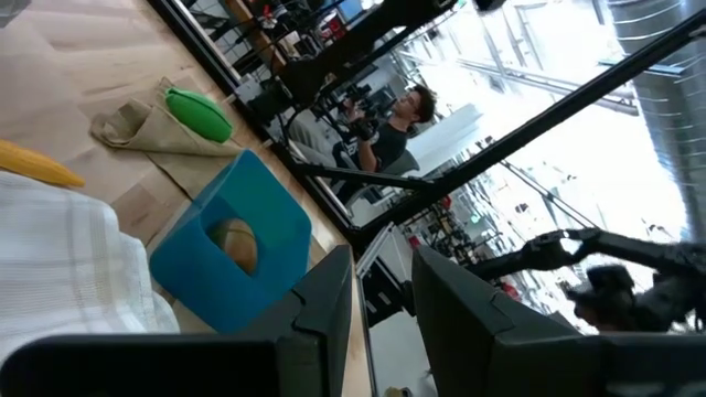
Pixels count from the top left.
Would the fingers be to the right of the brown round toy fruit at [232, 235] in this picture? (Y/N)

Y

To be centred horizontally in the shot, must the white cloth at [74, 271] move to the right or to the left?

right

gripper needs to back off from the white cloth at [74, 271] — up or down in the frame?

up

